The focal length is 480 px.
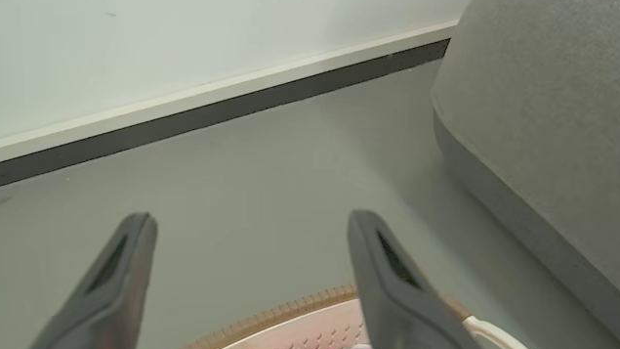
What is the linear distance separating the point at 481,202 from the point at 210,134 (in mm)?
380

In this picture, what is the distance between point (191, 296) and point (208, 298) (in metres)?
0.018

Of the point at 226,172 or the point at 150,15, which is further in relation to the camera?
the point at 226,172

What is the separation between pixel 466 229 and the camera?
62.0cm

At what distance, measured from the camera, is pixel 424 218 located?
0.625 metres

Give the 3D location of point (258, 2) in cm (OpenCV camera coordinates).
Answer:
(-6.6, -21.8, 60.6)

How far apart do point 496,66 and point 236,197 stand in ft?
1.075

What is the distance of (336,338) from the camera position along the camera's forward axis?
0.401 m

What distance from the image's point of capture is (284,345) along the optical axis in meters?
0.370

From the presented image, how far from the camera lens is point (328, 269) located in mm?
554

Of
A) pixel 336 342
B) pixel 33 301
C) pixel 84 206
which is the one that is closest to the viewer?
pixel 336 342

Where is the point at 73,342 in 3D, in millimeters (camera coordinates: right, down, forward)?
(-36, 26, 68)

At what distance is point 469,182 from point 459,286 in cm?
12.6

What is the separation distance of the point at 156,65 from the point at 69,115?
126 millimetres

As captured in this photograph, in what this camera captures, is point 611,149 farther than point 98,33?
No

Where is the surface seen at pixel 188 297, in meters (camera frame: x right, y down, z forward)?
(-0.131, 0.135, 0.502)

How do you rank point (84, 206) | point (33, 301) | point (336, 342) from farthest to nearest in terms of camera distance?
point (84, 206), point (33, 301), point (336, 342)

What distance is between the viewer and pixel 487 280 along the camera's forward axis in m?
0.573

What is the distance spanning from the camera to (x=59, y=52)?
503 mm

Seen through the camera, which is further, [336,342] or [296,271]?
[296,271]

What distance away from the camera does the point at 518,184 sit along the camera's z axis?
0.516m

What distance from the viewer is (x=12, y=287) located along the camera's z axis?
478 mm

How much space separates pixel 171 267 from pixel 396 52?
0.510 m
